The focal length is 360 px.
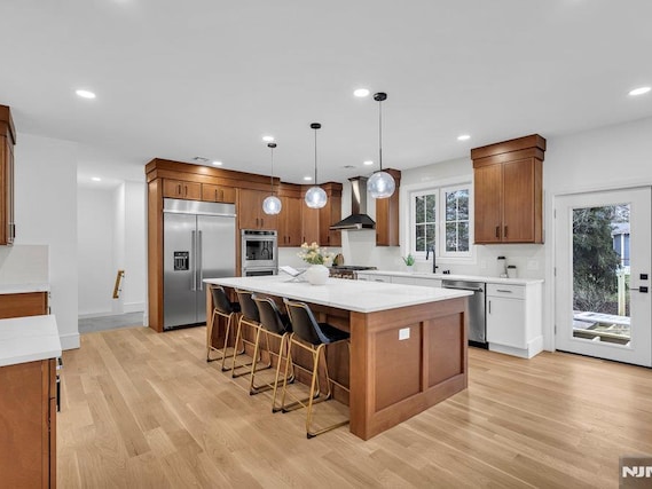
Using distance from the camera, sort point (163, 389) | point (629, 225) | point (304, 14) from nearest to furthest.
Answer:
point (304, 14) < point (163, 389) < point (629, 225)

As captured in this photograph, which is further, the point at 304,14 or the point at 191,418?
the point at 191,418

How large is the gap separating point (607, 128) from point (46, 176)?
6628 millimetres

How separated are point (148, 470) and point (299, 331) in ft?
4.03

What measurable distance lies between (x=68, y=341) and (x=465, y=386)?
4750 millimetres

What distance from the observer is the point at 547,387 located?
330 centimetres

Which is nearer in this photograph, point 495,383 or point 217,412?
point 217,412

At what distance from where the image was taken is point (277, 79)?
9.61 ft

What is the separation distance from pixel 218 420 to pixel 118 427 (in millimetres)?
699

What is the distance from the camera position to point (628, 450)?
89.7 inches

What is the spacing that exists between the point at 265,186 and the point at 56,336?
16.9 feet

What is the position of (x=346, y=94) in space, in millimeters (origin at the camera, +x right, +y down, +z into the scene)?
(183, -1336, 3187)

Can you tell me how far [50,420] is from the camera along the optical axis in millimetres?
1501

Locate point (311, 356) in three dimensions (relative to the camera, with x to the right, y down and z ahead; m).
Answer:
(-0.14, 1.05, 3.36)

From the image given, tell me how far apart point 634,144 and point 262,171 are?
16.5ft

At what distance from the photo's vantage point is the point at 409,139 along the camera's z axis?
176 inches

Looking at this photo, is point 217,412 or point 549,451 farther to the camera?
point 217,412

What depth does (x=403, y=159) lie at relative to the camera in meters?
5.47

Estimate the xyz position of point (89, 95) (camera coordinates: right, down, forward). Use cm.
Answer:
(-211, -133, 319)

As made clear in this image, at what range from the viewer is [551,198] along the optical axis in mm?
4426

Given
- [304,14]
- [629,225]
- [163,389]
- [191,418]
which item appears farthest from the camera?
[629,225]

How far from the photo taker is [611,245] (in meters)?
4.03

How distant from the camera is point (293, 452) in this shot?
228 centimetres
